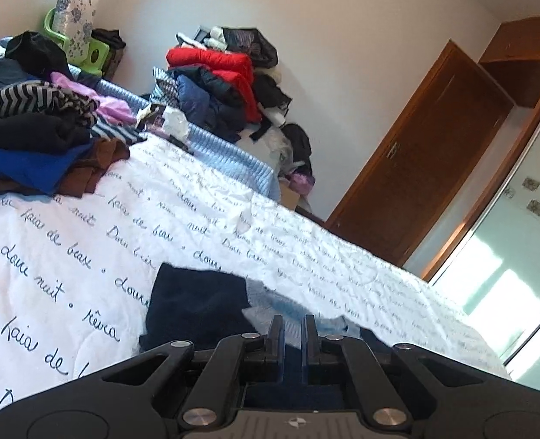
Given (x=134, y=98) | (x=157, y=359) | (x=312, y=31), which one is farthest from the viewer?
(x=312, y=31)

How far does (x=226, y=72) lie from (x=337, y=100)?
1056 millimetres

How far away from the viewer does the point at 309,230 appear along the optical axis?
805mm

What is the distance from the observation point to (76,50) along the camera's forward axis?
1.628m

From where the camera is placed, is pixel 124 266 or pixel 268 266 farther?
pixel 268 266

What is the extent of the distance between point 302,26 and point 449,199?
2.000 m

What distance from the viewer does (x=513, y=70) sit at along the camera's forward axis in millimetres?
1841

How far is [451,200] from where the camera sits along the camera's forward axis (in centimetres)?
268.7

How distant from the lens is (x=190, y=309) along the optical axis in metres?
0.327

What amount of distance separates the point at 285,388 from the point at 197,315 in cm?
11.8

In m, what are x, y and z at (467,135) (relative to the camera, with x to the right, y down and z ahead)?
(1.748, -0.794, 2.451)

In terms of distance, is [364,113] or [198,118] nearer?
[198,118]

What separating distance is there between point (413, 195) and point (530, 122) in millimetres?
1385

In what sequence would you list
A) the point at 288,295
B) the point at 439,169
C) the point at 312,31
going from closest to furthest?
the point at 288,295, the point at 312,31, the point at 439,169

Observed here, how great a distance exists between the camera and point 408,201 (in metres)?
2.696

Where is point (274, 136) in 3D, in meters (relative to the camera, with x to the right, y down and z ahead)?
(0.022, -0.557, 2.119)

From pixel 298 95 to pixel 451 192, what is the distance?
1630 mm

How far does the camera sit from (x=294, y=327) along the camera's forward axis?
42.3 centimetres

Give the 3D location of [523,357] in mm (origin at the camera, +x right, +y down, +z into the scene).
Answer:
(1000, 528, 903)

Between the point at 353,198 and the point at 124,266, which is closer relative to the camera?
the point at 124,266

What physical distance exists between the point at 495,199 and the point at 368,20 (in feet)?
5.587

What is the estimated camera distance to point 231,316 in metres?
0.343

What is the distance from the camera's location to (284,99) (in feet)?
7.003
